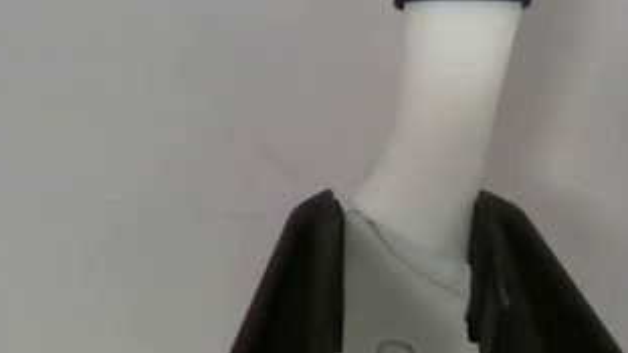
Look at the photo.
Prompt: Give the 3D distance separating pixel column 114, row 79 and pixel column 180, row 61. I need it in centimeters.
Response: 1.7

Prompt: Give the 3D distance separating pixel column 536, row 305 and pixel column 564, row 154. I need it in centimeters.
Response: 7.4

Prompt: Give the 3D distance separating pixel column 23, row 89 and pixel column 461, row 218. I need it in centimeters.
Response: 11.6

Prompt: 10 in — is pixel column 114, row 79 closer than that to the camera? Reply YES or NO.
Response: YES

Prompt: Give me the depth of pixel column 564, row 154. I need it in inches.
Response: 6.2

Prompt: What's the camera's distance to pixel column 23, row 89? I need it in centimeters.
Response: 17.2

